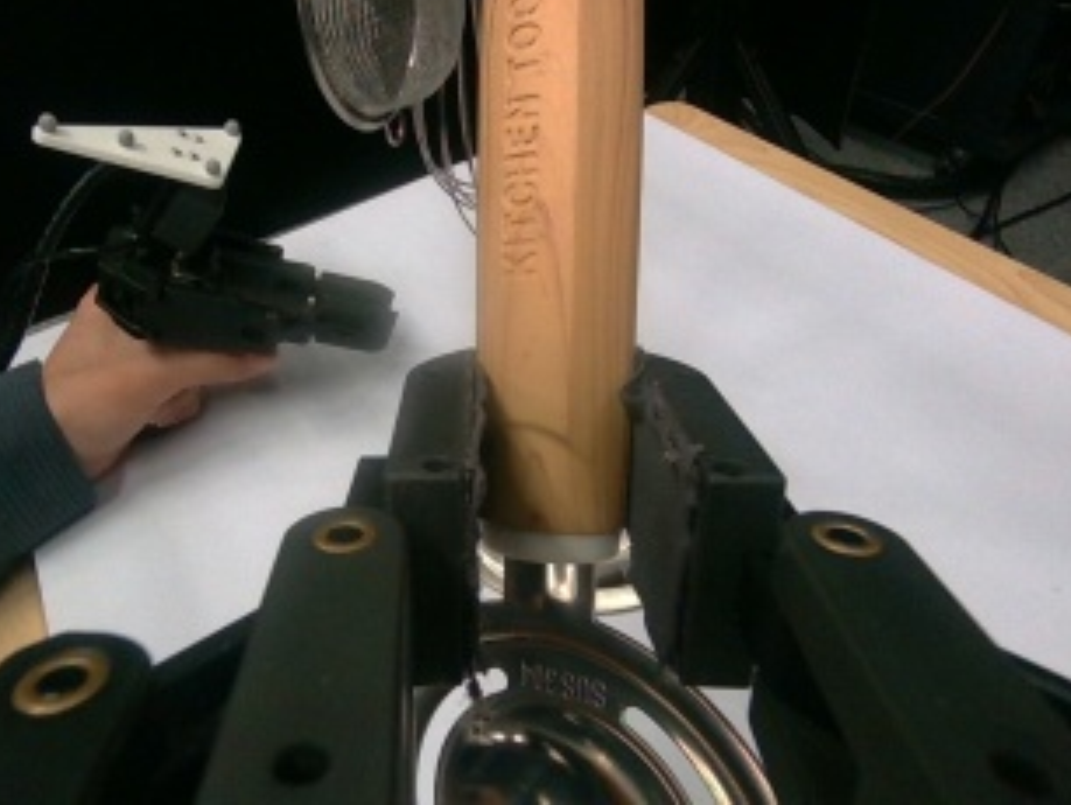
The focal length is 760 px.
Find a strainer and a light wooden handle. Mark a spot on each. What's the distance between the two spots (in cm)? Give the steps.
Strainer: at (376, 82), depth ≈ 21.6 cm
Light wooden handle: at (561, 8), depth ≈ 9.5 cm
Difference across the image ≈ 5.5 cm
Depth difference = 21.6 - 9.5 = 12.1 cm
Distance = √(difference across the image² + depth difference²) = √(5.5² + 12.1²) = 13.3 cm
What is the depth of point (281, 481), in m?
0.385
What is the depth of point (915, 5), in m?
1.390
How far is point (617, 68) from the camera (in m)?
0.096
